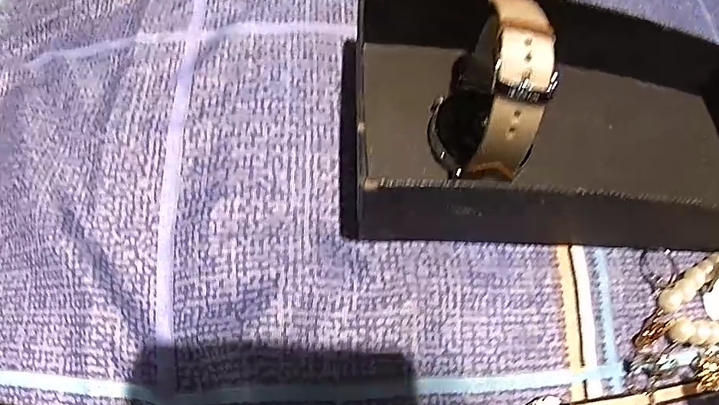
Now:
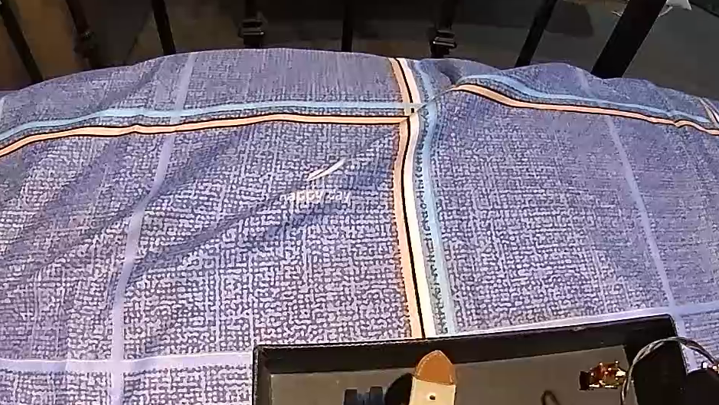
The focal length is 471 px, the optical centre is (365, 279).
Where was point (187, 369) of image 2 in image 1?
[273, 35]
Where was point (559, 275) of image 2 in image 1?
hidden
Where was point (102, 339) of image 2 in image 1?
[181, 18]
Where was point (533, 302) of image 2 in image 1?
hidden
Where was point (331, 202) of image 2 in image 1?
out of view
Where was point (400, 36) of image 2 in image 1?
out of view
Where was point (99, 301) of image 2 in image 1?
out of view
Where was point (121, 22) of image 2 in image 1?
out of view
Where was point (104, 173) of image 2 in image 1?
out of view
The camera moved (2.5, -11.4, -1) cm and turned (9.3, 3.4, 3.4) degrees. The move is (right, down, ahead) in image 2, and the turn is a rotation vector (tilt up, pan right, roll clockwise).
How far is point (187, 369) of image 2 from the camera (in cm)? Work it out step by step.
Match in image 1: (273, 35)
Lens distortion: too large to triangulate
Depth by eye: about 20.3 cm
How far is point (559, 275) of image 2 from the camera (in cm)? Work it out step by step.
Match in image 1: hidden, so can't triangulate
Depth by eye: about 24.8 cm
